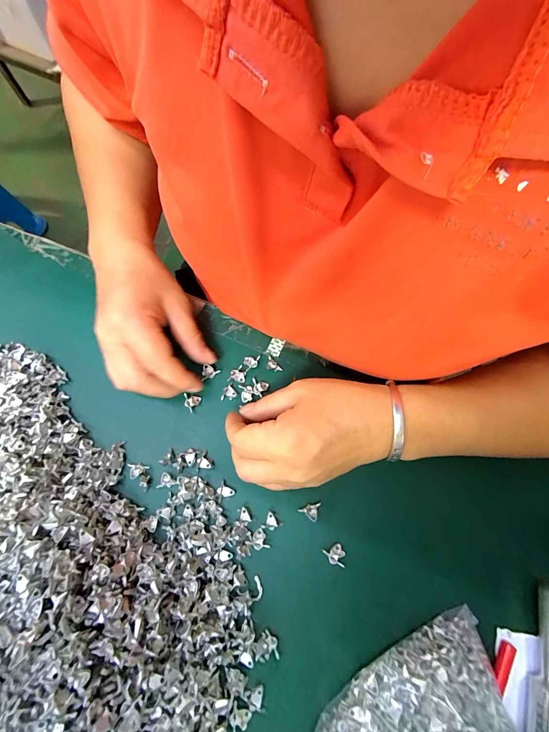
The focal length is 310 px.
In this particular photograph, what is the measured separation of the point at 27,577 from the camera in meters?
0.186

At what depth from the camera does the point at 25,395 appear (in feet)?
0.845

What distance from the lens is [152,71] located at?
147 millimetres

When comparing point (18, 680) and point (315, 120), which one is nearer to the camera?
point (315, 120)

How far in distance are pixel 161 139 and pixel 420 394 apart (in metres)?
0.217

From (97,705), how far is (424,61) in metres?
0.330

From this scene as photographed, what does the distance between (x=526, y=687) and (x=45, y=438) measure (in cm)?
39.2

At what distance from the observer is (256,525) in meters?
0.246

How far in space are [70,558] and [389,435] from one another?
8.48 inches

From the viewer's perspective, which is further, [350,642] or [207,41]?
[350,642]

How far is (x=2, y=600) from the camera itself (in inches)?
7.48

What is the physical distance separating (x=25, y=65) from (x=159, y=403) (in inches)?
59.88

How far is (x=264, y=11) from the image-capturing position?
0.340 ft

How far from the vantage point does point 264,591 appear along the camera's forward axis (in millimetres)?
232

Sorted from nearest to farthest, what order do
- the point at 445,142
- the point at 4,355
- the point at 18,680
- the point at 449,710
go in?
1. the point at 445,142
2. the point at 18,680
3. the point at 449,710
4. the point at 4,355

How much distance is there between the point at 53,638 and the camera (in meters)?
0.175

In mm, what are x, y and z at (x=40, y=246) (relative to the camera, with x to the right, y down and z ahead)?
(-241, -123, 319)

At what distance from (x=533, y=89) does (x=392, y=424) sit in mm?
158

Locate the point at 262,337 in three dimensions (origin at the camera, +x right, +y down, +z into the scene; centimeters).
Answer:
(-1.2, -2.7, 29.6)

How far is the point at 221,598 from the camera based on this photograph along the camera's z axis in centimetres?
22.0

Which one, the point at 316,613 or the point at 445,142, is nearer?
the point at 445,142

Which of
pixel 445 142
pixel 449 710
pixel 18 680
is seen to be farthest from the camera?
pixel 449 710

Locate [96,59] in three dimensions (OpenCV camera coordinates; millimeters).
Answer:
(-109, -187, 189)
